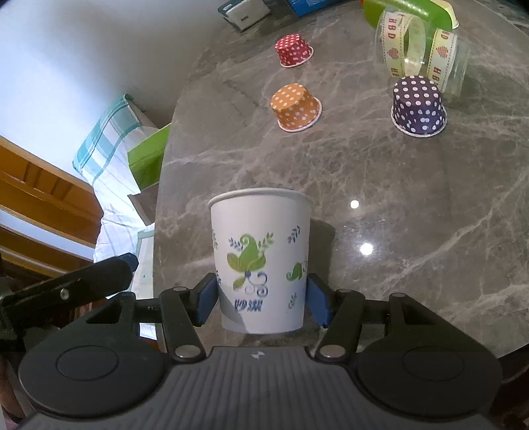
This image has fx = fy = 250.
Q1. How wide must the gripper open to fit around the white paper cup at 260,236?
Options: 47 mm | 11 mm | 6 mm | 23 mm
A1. 47 mm

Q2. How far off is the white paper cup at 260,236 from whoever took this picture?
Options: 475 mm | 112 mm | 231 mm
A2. 112 mm

